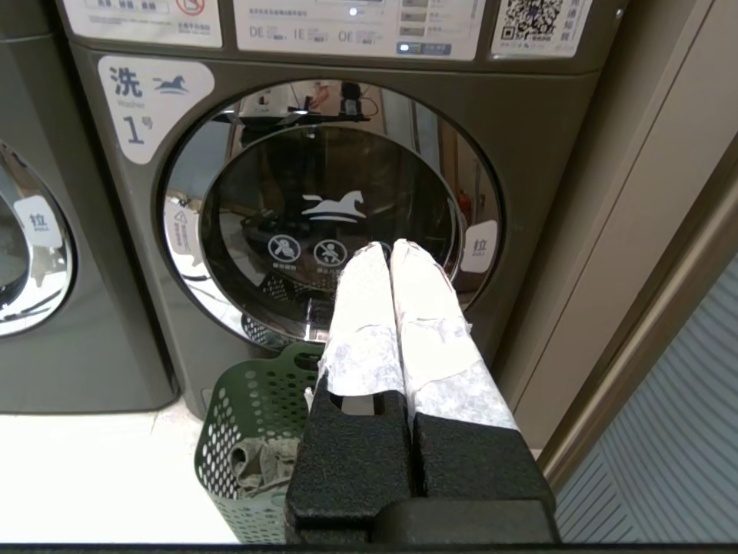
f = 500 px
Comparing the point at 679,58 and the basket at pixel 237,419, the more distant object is the basket at pixel 237,419.
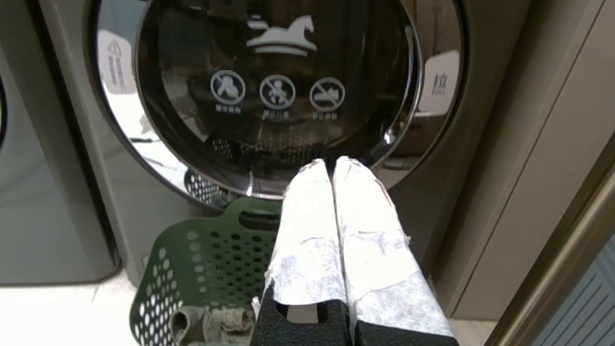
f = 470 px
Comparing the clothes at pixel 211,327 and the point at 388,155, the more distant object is the clothes at pixel 211,327.
